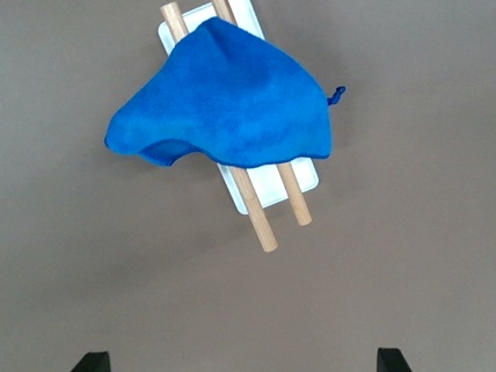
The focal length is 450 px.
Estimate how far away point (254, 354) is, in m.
0.619
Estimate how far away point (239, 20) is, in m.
0.488
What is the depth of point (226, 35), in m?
0.389
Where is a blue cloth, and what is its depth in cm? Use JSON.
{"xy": [231, 99], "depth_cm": 37.5}
